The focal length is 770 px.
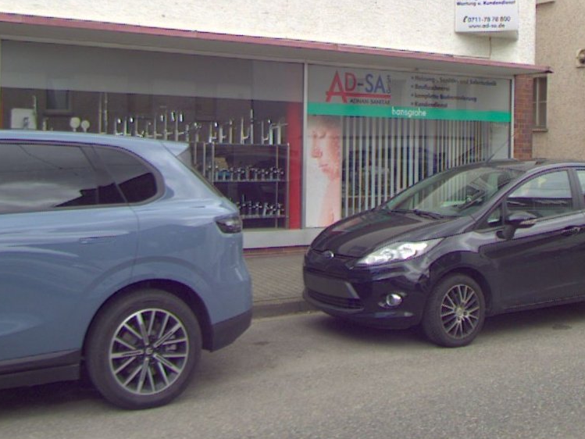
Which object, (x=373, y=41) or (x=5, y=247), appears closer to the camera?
(x=5, y=247)

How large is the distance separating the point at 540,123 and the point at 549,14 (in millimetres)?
2166

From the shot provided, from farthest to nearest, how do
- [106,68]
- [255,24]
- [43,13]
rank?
[255,24] → [106,68] → [43,13]

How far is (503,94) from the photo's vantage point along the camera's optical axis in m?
12.2

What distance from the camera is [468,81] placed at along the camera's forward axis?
1245 cm

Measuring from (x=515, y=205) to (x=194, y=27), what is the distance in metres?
4.26

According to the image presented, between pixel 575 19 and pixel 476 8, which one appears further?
pixel 575 19

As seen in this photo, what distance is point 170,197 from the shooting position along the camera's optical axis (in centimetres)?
494

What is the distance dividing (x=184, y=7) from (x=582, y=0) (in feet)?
29.5

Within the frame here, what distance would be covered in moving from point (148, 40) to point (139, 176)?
4.61 meters

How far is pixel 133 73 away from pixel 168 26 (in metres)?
0.95

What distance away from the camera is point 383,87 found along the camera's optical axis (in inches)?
440

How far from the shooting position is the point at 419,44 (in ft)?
36.3

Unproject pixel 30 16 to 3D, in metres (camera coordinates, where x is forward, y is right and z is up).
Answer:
(7.71, -2.69, 2.00)

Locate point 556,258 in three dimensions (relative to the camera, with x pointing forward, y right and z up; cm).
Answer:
(674, 229, -31)

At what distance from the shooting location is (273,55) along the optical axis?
32.9ft

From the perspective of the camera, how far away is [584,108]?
583 inches

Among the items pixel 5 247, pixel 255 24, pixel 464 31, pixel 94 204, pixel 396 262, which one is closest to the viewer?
pixel 5 247

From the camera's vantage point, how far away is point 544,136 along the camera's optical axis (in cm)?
1560

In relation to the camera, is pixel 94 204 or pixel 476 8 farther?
pixel 476 8

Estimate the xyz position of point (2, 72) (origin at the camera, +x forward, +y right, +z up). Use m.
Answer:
(8.32, -3.18, 1.55)

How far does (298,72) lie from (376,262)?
4732mm

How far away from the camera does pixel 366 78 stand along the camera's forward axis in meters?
10.8
